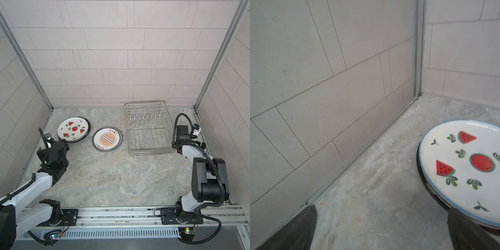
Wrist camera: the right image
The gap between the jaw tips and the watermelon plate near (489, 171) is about 24.0 centimeters.
